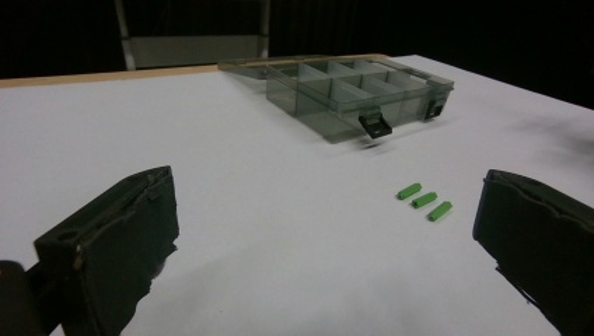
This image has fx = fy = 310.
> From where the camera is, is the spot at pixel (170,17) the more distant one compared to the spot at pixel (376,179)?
Yep
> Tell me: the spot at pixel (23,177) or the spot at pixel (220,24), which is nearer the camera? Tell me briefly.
It's the spot at pixel (23,177).
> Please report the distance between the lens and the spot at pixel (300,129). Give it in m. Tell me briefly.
Maybe 0.313 m.
